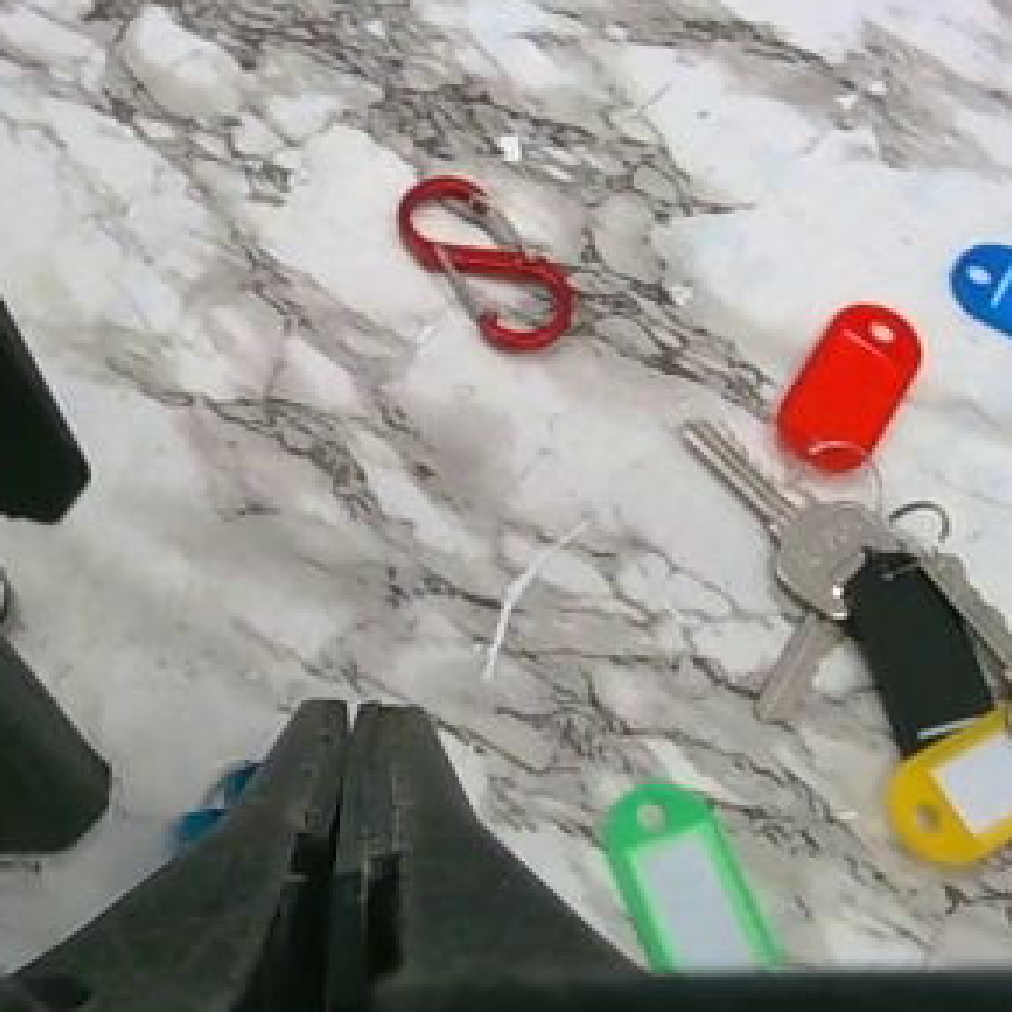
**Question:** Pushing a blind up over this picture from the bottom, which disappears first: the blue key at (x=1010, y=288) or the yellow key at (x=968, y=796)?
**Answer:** the yellow key

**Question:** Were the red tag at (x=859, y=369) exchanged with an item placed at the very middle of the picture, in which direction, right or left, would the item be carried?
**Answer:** right

